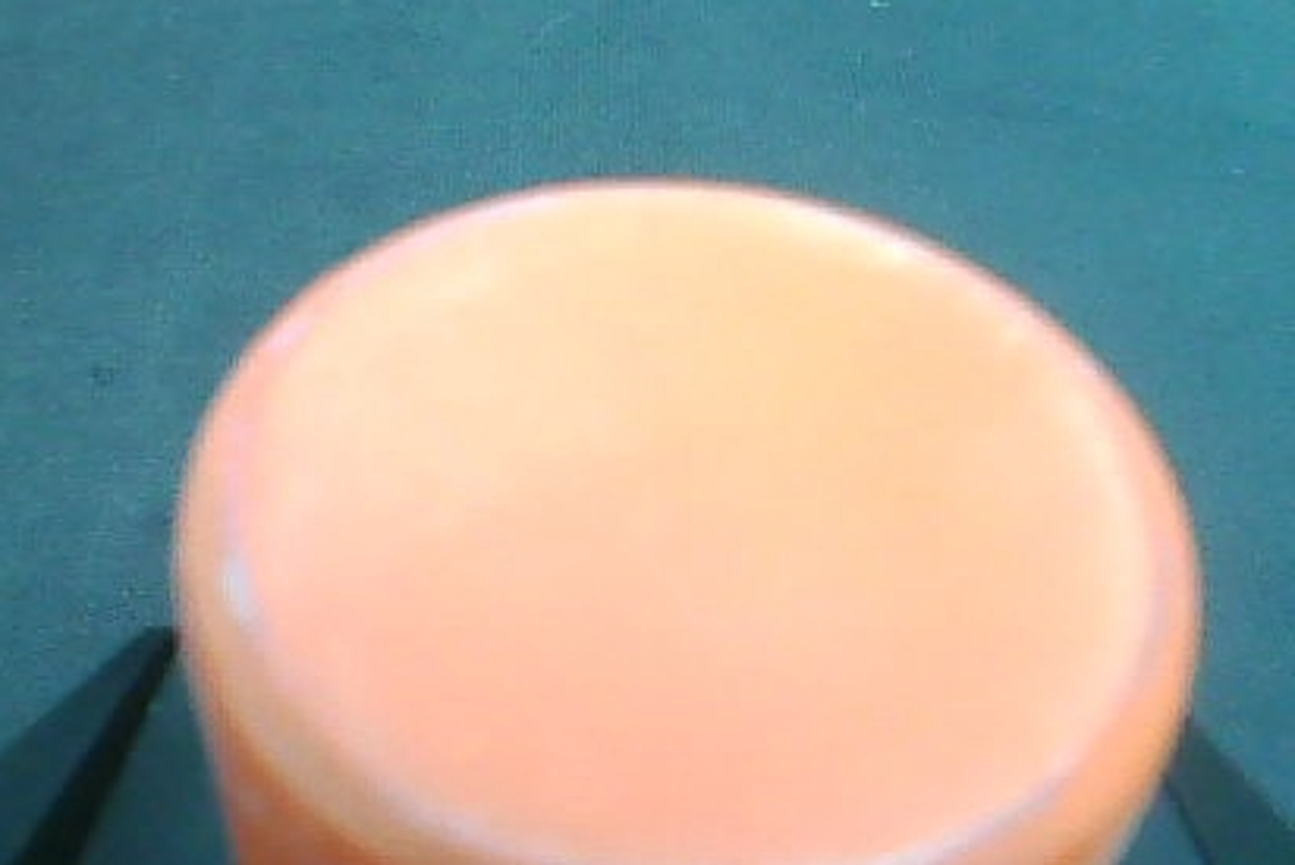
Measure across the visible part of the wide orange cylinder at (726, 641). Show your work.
Physical size ≈ 4.9 cm
Edge pixels: (183, 641), (1199, 641)
Apparent size = 1199 - 183 = 1016 px
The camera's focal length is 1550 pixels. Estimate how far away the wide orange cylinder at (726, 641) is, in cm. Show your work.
Distance from the camera = focal length * physical size / apparent size = 1550 * 4.9 / 1016 = 7.5 cm
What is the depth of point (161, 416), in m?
0.514
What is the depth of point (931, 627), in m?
0.075
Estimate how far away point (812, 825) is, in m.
0.068
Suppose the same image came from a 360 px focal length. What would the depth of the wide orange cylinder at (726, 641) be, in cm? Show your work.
Distance from the camera = focal length * physical size / apparent size = 360 * 4.9 / 1016 = 1.7 cm
